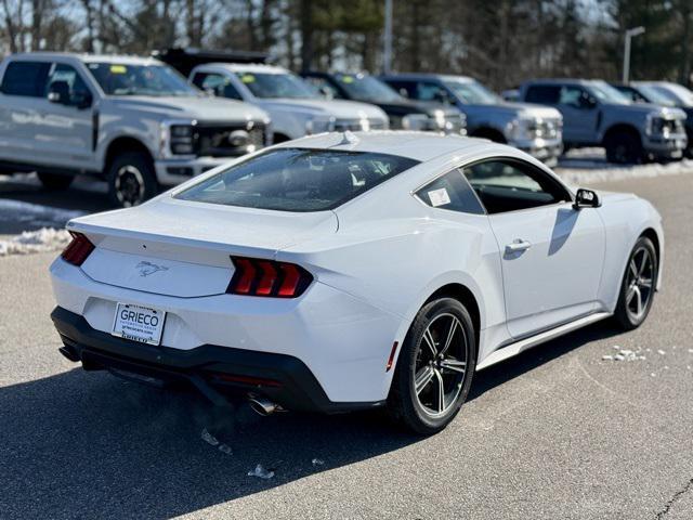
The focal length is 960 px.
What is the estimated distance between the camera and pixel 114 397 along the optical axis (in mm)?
5273

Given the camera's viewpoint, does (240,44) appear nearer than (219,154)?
No

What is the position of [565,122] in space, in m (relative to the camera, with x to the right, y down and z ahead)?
(5.59, -3.49, 24.39)

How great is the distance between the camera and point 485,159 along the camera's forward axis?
5.54 m

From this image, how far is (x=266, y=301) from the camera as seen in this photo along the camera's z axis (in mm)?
4078

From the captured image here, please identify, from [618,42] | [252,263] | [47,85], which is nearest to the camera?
[252,263]

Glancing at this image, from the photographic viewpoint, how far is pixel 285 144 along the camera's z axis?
234 inches

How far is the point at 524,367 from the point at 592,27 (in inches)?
2548

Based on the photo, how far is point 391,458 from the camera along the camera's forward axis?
14.8 feet

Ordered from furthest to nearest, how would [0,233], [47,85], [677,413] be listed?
1. [47,85]
2. [0,233]
3. [677,413]

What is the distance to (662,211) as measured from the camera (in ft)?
47.5

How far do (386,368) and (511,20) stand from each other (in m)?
62.0

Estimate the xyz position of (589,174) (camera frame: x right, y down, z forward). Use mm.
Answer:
(5058, -1768, 19891)

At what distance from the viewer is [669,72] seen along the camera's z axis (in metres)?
65.2

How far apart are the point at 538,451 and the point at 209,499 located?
165cm

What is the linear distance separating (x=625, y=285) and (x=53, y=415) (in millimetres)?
3984

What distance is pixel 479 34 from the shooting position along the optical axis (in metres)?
62.6

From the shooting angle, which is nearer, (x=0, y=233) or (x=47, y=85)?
(x=0, y=233)

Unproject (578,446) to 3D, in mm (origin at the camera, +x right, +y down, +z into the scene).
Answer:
(1151, 926, 4738)

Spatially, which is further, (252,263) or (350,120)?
(350,120)

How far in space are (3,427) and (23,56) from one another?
32.5 feet

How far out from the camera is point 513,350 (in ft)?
17.9

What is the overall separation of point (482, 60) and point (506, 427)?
58697 mm
